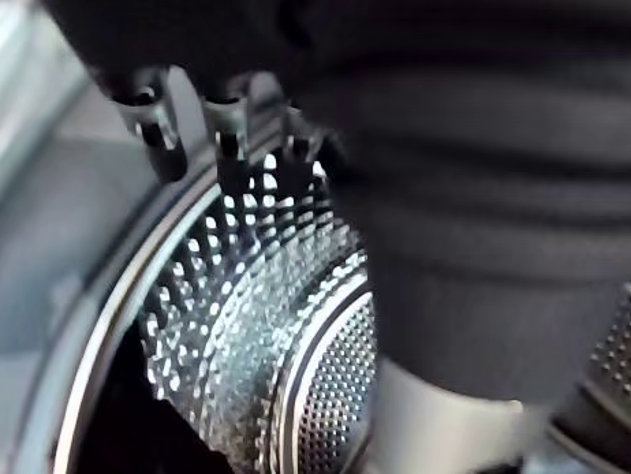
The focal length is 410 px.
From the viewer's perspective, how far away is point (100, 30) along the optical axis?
0.205ft

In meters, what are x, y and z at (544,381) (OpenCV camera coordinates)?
(0.035, 0.023, 0.066)

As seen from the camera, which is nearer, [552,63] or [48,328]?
[552,63]

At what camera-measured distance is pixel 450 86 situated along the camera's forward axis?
4.9 cm

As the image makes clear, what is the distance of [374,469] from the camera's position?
87 mm

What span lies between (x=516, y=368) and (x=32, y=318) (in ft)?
0.551

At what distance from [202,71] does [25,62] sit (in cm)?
12.3

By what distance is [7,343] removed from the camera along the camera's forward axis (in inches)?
5.82

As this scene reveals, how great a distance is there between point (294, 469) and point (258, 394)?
0.120 m

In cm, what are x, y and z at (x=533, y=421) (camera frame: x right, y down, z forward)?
(3.6, 3.1, 7.0)

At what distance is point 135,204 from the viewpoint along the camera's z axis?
0.178m

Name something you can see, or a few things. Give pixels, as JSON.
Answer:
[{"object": "perforated steel drum", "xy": [251, 321]}]

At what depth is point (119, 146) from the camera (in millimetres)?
171

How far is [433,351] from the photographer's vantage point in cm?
6.7

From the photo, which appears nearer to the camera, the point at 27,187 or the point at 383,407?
the point at 383,407

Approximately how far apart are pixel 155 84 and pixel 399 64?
0.256ft

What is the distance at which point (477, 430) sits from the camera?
0.072 meters

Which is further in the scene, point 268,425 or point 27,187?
point 268,425
